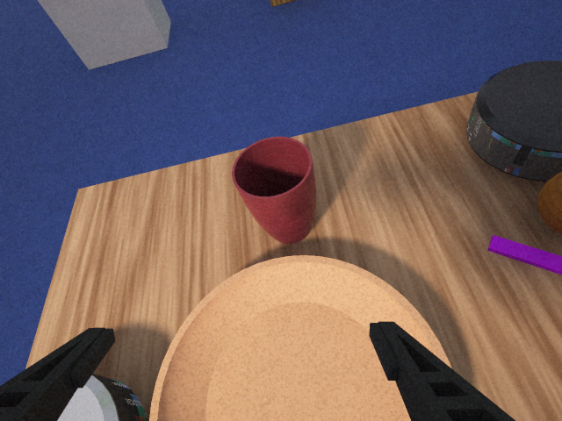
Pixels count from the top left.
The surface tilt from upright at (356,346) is 90°.
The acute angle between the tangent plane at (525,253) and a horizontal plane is 0°.
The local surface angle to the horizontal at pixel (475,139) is 90°.
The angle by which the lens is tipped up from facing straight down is 36°.
